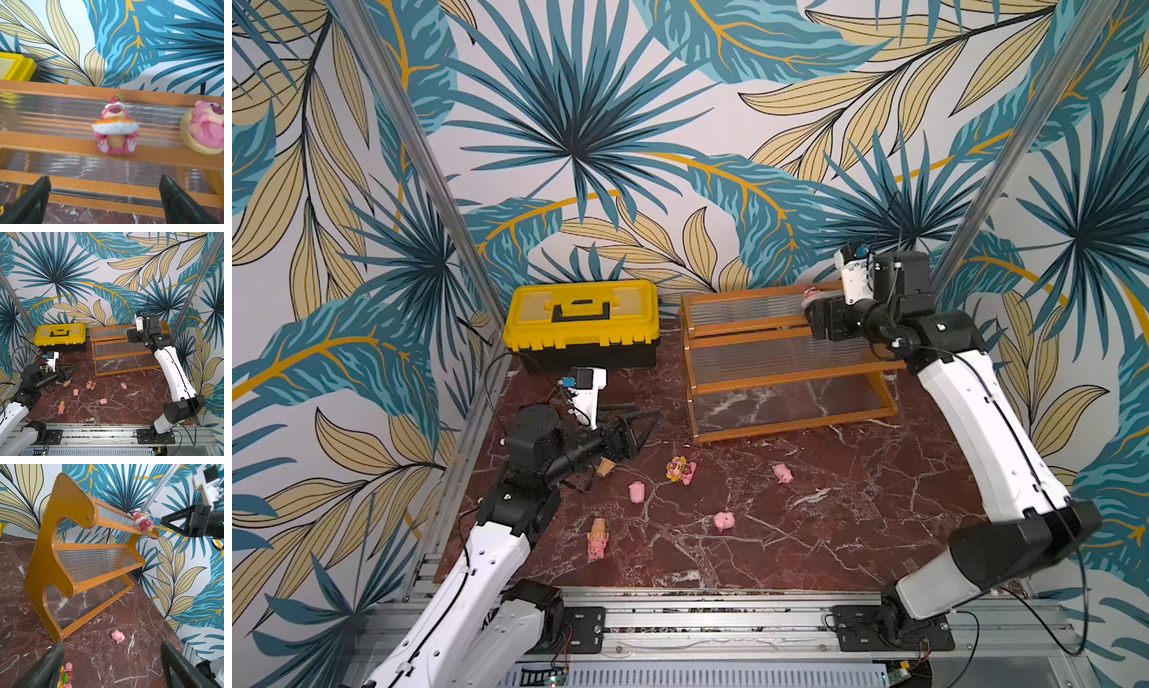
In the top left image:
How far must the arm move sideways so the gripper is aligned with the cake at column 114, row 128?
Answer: Right by 1.1 centimeters.
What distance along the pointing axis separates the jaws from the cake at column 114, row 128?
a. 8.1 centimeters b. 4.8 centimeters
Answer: b
